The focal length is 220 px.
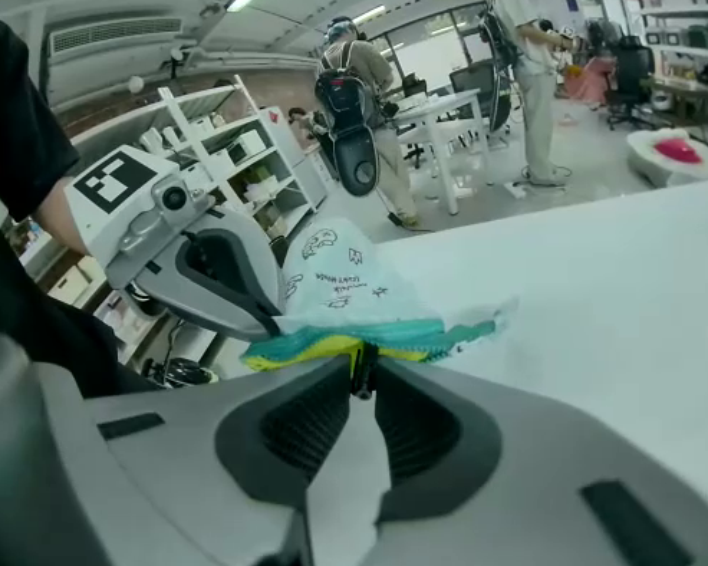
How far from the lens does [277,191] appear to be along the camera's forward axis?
7.135ft

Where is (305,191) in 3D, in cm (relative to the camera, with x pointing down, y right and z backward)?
(-119.5, -65.9, -268.2)

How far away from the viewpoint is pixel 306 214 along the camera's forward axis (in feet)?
9.42

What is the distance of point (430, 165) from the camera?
2.12m

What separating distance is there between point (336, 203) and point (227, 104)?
211.6 centimetres

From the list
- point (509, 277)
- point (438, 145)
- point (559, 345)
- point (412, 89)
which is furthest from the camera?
point (412, 89)

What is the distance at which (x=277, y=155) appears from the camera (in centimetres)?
234.2

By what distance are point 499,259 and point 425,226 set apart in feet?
4.79

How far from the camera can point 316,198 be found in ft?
9.65

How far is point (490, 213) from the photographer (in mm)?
1311

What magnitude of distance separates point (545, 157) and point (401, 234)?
125.0 centimetres

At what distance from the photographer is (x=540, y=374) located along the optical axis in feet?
0.40

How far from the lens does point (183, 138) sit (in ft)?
4.53

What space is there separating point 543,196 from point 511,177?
41.4 centimetres

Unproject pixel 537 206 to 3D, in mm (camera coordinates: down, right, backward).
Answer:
(-485, 1241, -1125)

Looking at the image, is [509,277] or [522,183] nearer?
[509,277]

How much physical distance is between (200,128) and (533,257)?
7.850 feet

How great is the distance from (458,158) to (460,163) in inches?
6.64

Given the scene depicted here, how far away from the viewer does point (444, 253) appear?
0.25 meters

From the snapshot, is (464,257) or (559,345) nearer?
(559,345)

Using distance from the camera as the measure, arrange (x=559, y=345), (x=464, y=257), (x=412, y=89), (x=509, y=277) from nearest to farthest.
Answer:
(x=559, y=345) < (x=509, y=277) < (x=464, y=257) < (x=412, y=89)

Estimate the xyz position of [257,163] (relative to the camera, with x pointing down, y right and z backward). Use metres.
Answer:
(-1.466, -1.227, -2.347)
